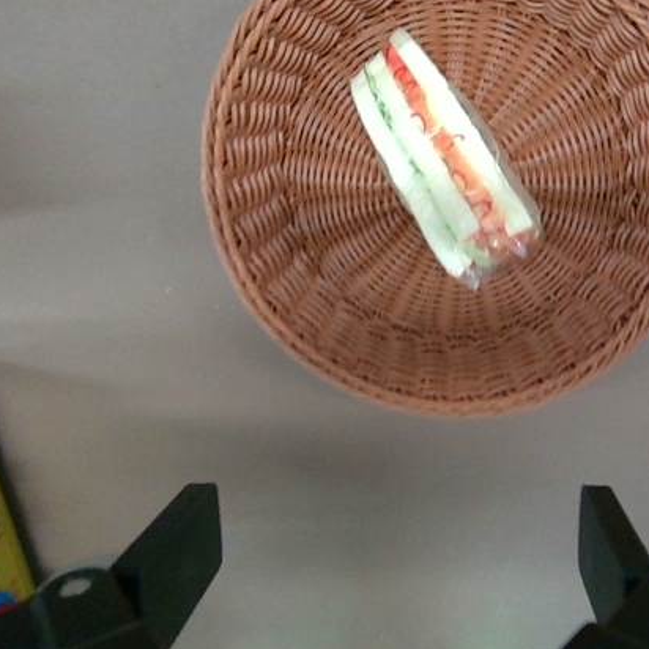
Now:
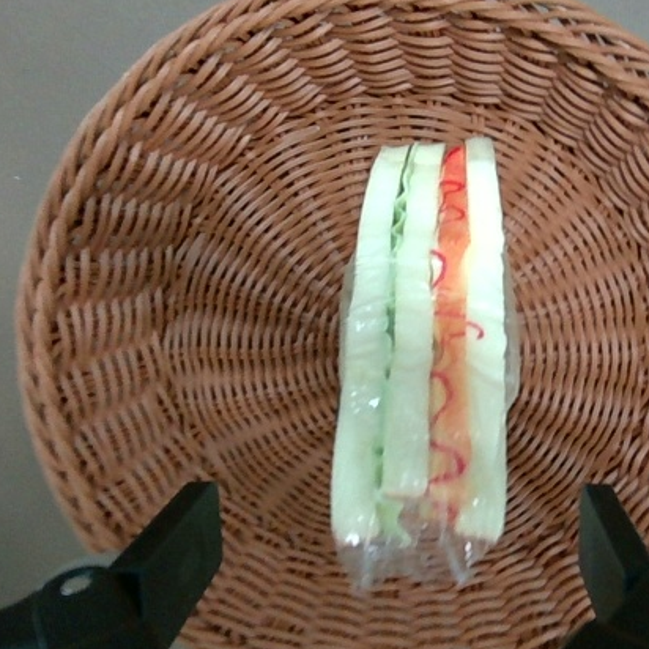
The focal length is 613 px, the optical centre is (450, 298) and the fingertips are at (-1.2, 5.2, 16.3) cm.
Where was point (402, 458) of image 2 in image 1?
[458, 219]
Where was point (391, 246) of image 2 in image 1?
[390, 129]
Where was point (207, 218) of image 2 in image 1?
[295, 195]
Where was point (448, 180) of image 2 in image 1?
[396, 70]
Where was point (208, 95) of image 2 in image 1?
[245, 127]
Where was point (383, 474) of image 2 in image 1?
[455, 234]
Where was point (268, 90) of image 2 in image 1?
[271, 99]
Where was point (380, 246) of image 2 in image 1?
[384, 133]
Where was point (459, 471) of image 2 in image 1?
[489, 207]
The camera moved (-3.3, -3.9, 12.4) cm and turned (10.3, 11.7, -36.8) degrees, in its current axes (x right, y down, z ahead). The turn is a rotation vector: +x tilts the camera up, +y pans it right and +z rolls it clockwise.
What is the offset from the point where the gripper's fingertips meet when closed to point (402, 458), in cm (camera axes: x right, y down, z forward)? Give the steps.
In image 1: (458, 219)
Lens distortion: small
Without the rotation = (458, 219) rotated by (-10.3, -11.7, 36.8) degrees = (352, 304)
Parallax in y = 304 - 458 = -154 px
Pixels from centre = 304 - 298 = 6 px
Depth = (focal length × move down - pixels from centre × move ahead) / parallax = (613 × (-3.9) - 6 × 12.4) / (-154) = (-2390.7 - 74.4) / (-154) = -2465.1 / (-154) = 16.0 cm
Right of the camera = (x - centre x) × depth / focal length = (402 - 450) × 16.0 / 613 = -1.3 cm
Down from the camera = (y - centre y) × depth / focal length = (458 - 298) × 16.0 / 613 = 4.2 cm
From the fingertips = (right, down, depth) - fingertips = (-1.3, 4.2, 16.0) - (-1.2, 5.2, 16.3) = (-0.1, -1.0, -0.3) cm
Would the fingertips close on that exact spot? maybe
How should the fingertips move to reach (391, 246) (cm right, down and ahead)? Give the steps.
In image 1: (390, 129)
Lens distortion: small
Without the rotation = (390, 129) rotated by (-10.3, -11.7, 36.8) degrees = (352, 193)
Parallax in y = 193 - 246 = -53 px
Pixels from centre = 193 - 298 = -105 px
Depth = (focal length × move down - pixels from centre × move ahead) / parallax = (613 × (-3.9) - (-105) × 12.4) / (-53) = (-2390.7 - (-1302)) / (-53) = -1088.7 / (-53) = 20.5 cm
Right of the camera = (x - centre x) × depth / focal length = (391 - 450) × 20.5 / 613 = -2.0 cm
Down from the camera = (y - centre y) × depth / focal length = (246 - 298) × 20.5 / 613 = -1.7 cm
From the fingertips = (right, down, depth) - fingertips = (-2.0, -1.7, 20.5) - (-1.2, 5.2, 16.3) = (-0.8, -6.9, 4.2) cm
Would the fingertips close on that exact spot? no
